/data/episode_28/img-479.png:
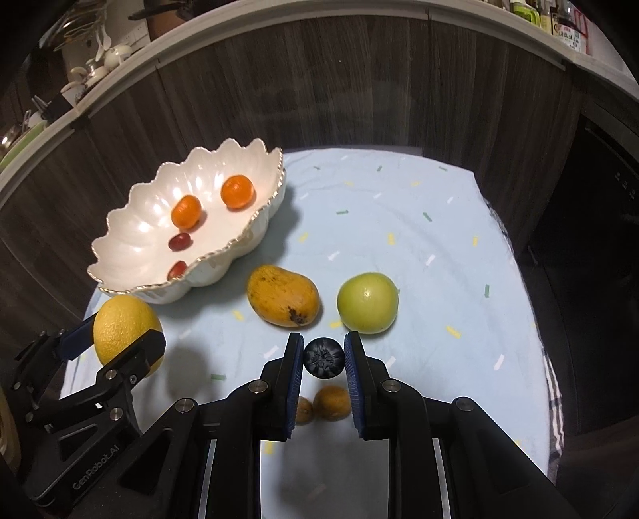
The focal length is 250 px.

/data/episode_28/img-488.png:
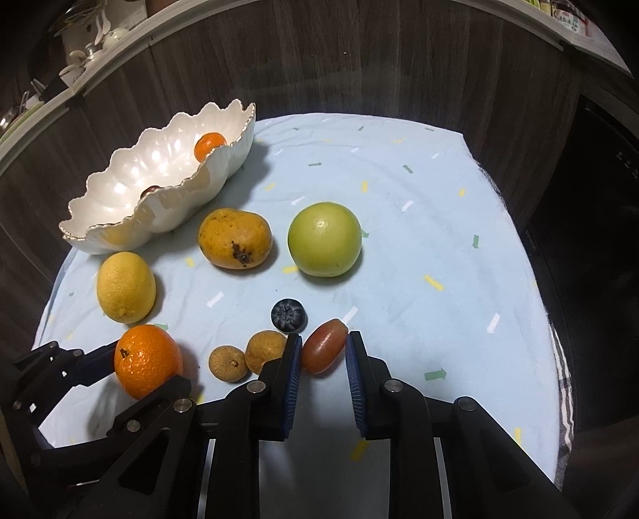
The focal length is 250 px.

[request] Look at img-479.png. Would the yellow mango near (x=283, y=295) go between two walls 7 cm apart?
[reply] yes
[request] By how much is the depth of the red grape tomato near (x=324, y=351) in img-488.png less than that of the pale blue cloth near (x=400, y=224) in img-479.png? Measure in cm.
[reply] 14.9 cm
